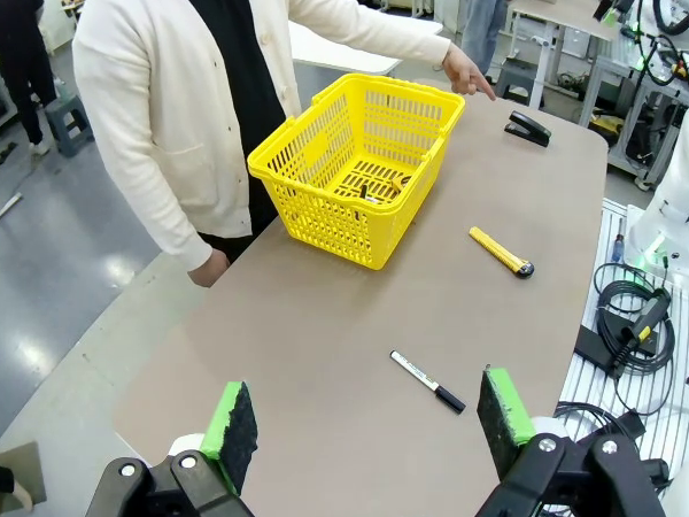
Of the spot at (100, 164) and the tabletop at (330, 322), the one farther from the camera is the spot at (100, 164).
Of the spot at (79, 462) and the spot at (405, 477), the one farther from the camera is the spot at (79, 462).
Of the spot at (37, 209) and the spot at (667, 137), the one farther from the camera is the spot at (37, 209).
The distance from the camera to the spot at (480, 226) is 30.2 inches.
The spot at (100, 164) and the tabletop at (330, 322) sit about 104.9 inches from each other.
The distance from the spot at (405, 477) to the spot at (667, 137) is 93.5 inches.
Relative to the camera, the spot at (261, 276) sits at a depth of 28.4 inches.
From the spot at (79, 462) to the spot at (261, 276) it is 53.2 inches.
